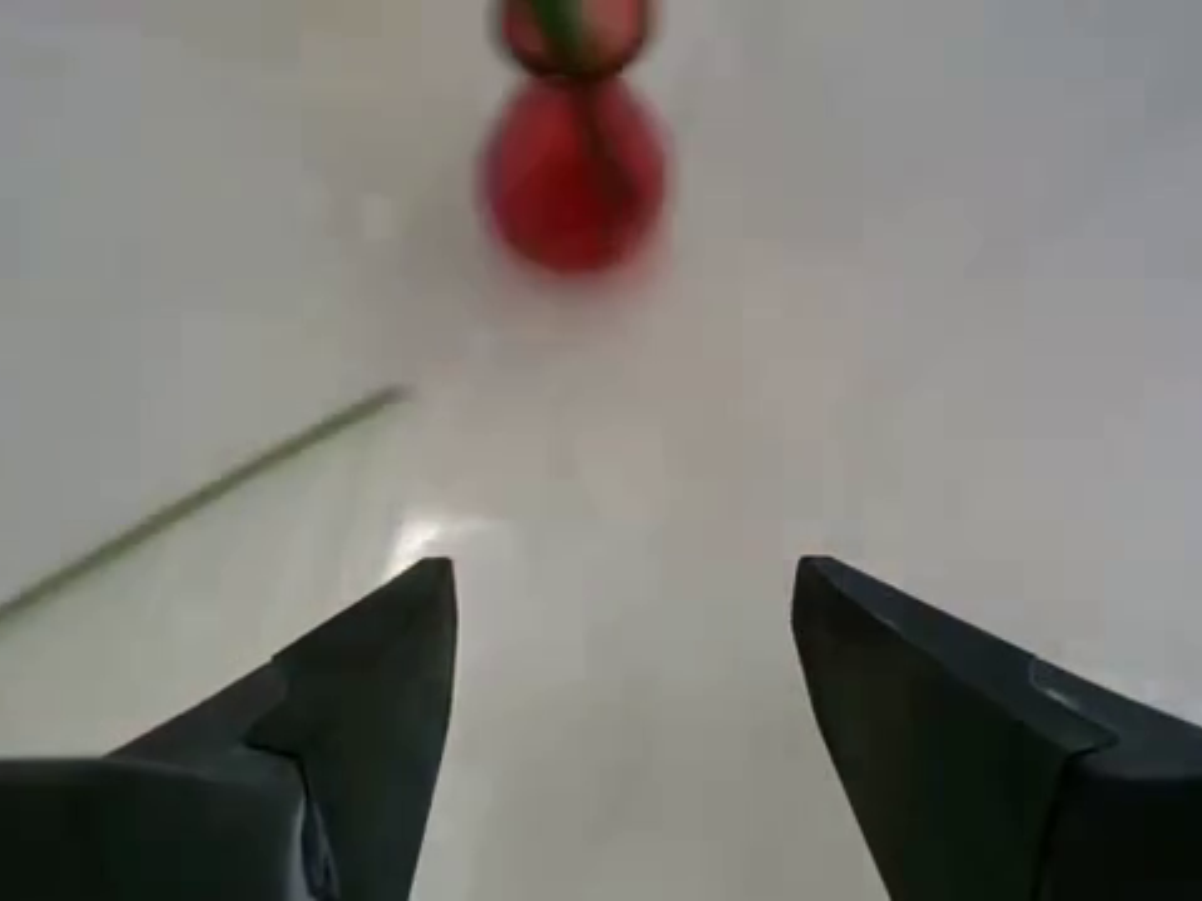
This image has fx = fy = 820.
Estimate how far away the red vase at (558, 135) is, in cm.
27.3
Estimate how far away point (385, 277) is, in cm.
31.4
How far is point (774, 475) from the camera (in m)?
0.297
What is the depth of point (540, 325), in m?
0.310
